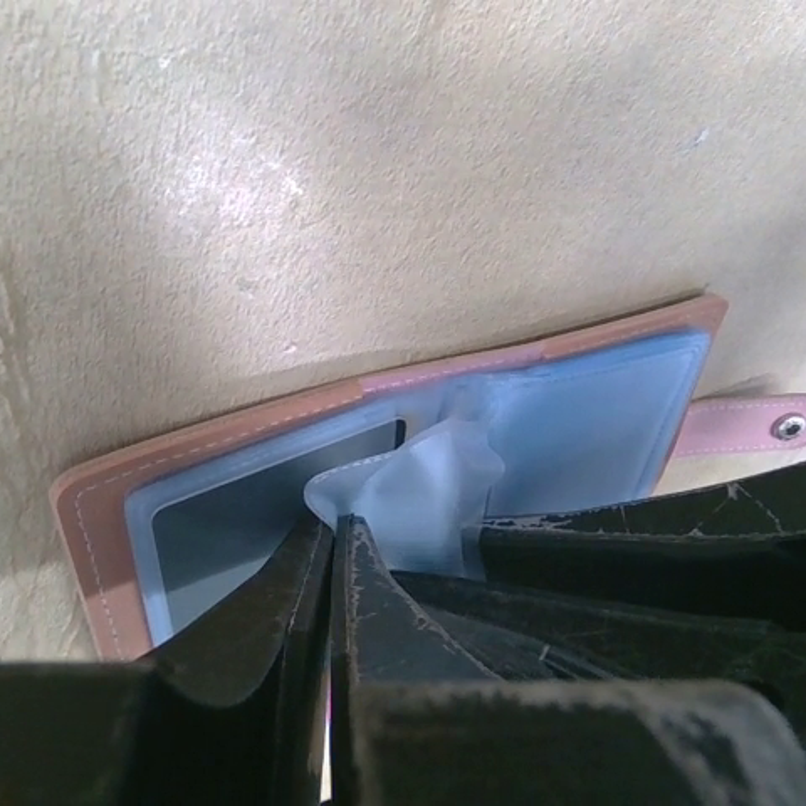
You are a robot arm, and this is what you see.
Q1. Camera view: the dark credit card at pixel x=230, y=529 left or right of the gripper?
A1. Left.

